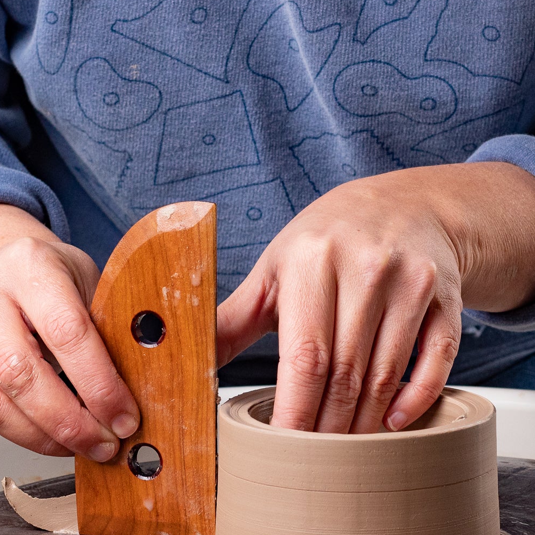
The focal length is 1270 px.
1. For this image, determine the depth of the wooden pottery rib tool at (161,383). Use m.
That's 0.603 m.
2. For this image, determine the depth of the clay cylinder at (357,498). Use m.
That's 0.532 m.
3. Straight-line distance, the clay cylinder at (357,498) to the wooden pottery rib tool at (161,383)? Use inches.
Approximately 4.7 in.
